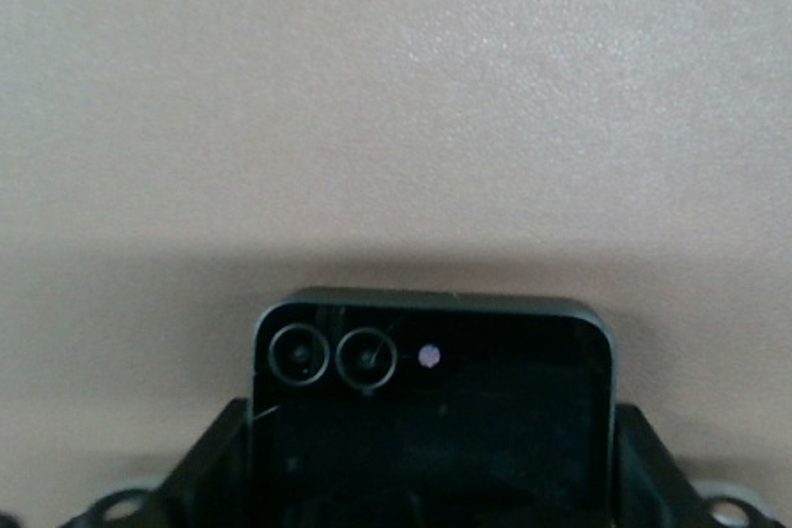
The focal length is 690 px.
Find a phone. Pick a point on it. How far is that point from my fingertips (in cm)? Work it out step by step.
Where the fingertips would meet: at (435, 423), depth ≈ 16.4 cm
Phone: at (431, 431), depth ≈ 12.8 cm
Ahead = object depth − fingertip depth = 12.8 − 16.4 = -3.6 cm
Right of the fingertips ≈ 0.2 cm
Down from the fingertips ≈ -1.2 cm
Straight-line distance = √(ahead² + right² + down²) = √((-3.6)² + 0.2² + (-1.2)²) = 3.8 cm
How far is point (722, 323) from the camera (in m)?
0.144
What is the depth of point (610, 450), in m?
0.129
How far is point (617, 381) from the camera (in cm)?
14.4
